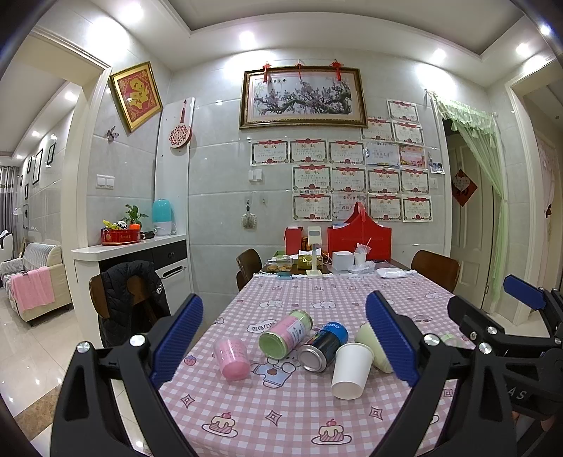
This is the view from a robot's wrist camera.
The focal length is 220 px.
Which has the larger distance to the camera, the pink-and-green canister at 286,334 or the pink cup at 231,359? the pink-and-green canister
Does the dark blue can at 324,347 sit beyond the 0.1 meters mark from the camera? yep
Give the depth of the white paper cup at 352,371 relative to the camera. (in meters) about 0.285 meters
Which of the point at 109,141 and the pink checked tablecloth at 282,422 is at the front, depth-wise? the pink checked tablecloth at 282,422
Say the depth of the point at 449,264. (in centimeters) about 85.8 centimeters
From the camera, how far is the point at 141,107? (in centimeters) about 127.8 centimeters
